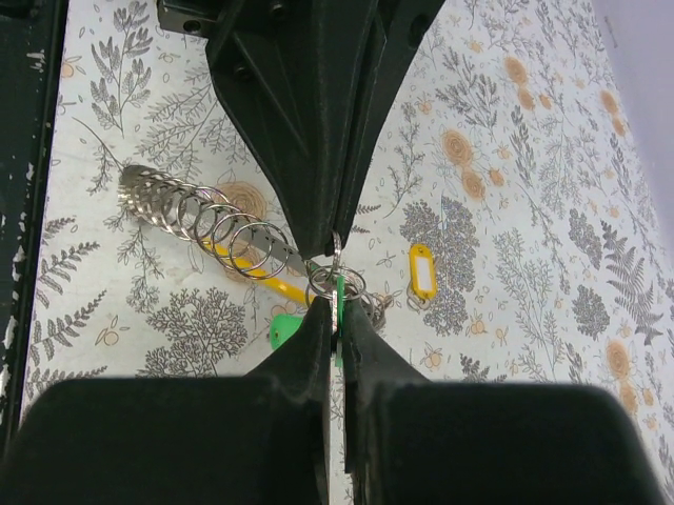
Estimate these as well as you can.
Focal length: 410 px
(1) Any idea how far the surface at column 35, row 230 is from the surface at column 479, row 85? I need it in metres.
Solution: They're about 0.438 metres apart.
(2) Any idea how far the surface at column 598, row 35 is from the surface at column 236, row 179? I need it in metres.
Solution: They're about 0.668 metres apart.
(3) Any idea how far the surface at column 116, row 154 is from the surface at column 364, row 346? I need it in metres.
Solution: They're about 0.236 metres apart.
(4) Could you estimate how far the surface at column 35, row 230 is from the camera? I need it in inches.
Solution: Its depth is about 9.0 inches.
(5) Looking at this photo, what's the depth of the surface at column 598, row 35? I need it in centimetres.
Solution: Maybe 64.6 centimetres.
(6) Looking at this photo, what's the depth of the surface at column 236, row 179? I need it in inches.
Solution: Its depth is about 11.5 inches.
